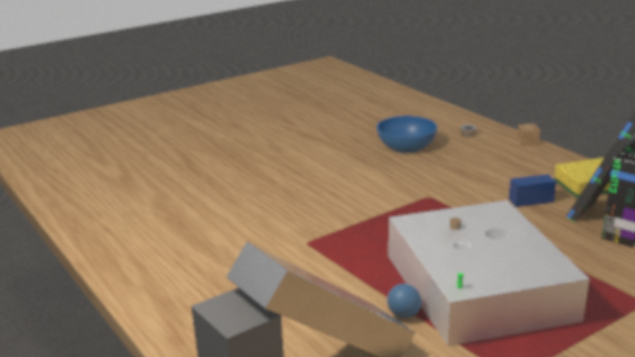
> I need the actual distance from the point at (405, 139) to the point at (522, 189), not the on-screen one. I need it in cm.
24 cm.
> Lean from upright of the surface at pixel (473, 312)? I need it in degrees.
0 degrees.
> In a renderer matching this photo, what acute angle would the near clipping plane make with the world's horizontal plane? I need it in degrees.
66 degrees.
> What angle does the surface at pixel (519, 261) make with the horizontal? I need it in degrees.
0 degrees.
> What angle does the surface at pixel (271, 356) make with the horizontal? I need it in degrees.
90 degrees.
